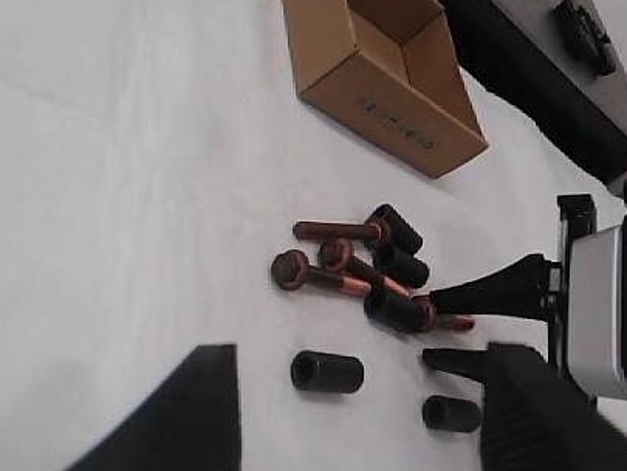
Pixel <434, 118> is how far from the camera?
around 48.4 cm
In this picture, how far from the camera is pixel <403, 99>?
around 46.6 cm
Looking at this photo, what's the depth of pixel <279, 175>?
around 40.3 cm
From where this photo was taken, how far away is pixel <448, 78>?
around 56.3 cm
